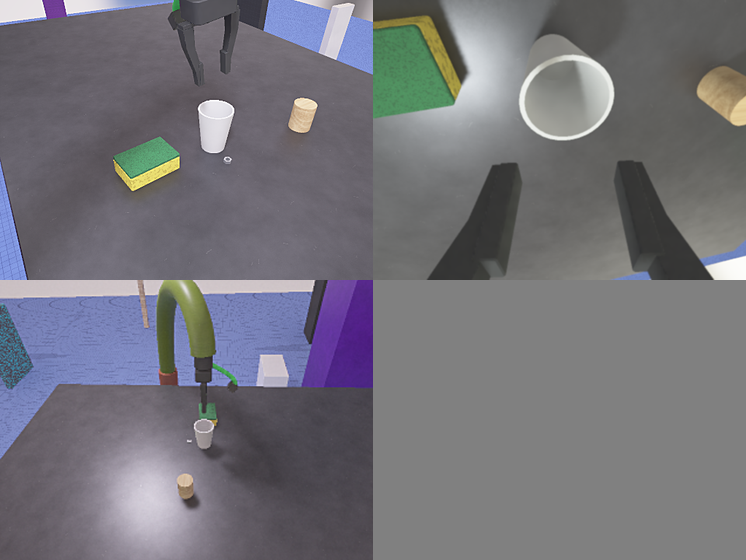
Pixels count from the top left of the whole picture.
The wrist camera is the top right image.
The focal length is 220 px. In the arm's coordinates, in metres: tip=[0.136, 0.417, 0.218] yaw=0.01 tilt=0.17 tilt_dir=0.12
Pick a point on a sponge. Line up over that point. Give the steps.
Sponge: pixel (387, 70)
Spot straight below the gripper: (541, 59)
Error right in the picture: about -0.114 m
Error up in the picture: about 0.009 m (as if seen from straight overhead; perspective puts the point's pixel below the landing spot)
Picture right, in the arm's axes = (cos(yaw), sin(yaw)) = (cos(0.01), sin(0.01)) = (1.000, 0.010)
Picture up, in the arm's axes = (-sin(yaw), cos(yaw)) = (-0.010, 1.000)
Move = error right * picture right + error up * picture up = -0.114 * (1.000, 0.010) + 0.009 * (-0.010, 1.000) = (-0.114, 0.008) m
Target = tip + move = (0.136, 0.417) + (-0.114, 0.008) = (0.022, 0.425) m
Length of the move = sqrt((-0.114)^2 + 0.008^2) = 0.114 m
Already lined up (within 0.02 m)? 0.114 >= 0.02, so no
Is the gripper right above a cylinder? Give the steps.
Cylinder: pixel (734, 95)
Spot straight below the gripper: (541, 59)
Error right in the picture: about 0.194 m
Error up in the picture: about -0.034 m
Picture right, in the arm's axes = (cos(yaw), sin(yaw)) = (cos(0.01), sin(0.01)) = (1.000, 0.010)
Picture up, in the arm's axes = (-sin(yaw), cos(yaw)) = (-0.010, 1.000)
Move = error right * picture right + error up * picture up = 0.194 * (1.000, 0.010) + (-0.034) * (-0.010, 1.000) = (0.194, -0.032) m
Target = tip + move = (0.136, 0.417) + (0.194, -0.032) = (0.330, 0.385) m
Length of the move = sqrt(0.194^2 + (-0.032)^2) = 0.197 m
Lined up (within 0.02 m)? 0.197 >= 0.02, so no
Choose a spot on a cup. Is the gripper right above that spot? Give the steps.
Cup: pixel (563, 90)
Spot straight below the gripper: (541, 59)
Error right in the picture: about 0.018 m
Error up in the picture: about -0.024 m
Picture right, in the arm's axes = (cos(yaw), sin(yaw)) = (cos(0.01), sin(0.01)) = (1.000, 0.010)
Picture up, in the arm's axes = (-sin(yaw), cos(yaw)) = (-0.010, 1.000)
Move = error right * picture right + error up * picture up = 0.018 * (1.000, 0.010) + (-0.024) * (-0.010, 1.000) = (0.018, -0.024) m
Target = tip + move = (0.136, 0.417) + (0.018, -0.024) = (0.154, 0.393) m
Length of the move = sqrt(0.018^2 + (-0.024)^2) = 0.030 m
Lined up (within 0.02 m)? 0.030 >= 0.02, so no
